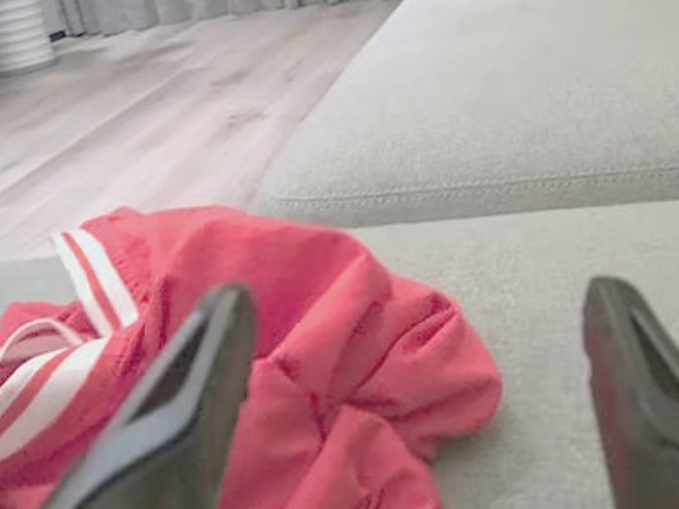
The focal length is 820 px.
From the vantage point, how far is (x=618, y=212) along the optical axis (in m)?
0.443

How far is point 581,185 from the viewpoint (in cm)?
60.6

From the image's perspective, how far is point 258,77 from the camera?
2.563 m

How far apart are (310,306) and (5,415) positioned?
8.8 centimetres

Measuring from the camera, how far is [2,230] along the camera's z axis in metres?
1.719

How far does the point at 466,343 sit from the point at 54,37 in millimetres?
4115

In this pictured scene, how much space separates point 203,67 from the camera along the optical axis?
112.03 inches

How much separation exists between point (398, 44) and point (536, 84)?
0.324 meters

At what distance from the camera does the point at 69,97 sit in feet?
9.170

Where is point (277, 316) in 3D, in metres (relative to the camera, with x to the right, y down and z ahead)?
(-0.019, 0.019, 0.252)

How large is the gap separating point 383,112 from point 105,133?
5.514 feet

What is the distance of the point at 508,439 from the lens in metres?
0.274

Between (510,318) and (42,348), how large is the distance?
7.33 inches

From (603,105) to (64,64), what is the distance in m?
3.058

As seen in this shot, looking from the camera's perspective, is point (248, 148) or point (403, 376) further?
point (248, 148)

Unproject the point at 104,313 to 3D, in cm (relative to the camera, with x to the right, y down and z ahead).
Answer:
(-7.1, 1.8, 25.8)

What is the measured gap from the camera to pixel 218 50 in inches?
121.19

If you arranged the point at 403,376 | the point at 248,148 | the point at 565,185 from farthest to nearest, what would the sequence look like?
the point at 248,148, the point at 565,185, the point at 403,376

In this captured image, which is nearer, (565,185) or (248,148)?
(565,185)

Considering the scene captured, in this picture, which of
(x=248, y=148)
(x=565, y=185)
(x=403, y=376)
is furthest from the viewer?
(x=248, y=148)

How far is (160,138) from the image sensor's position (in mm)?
2142

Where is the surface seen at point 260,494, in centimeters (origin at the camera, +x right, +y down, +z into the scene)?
(-2.0, 6.2, 21.6)
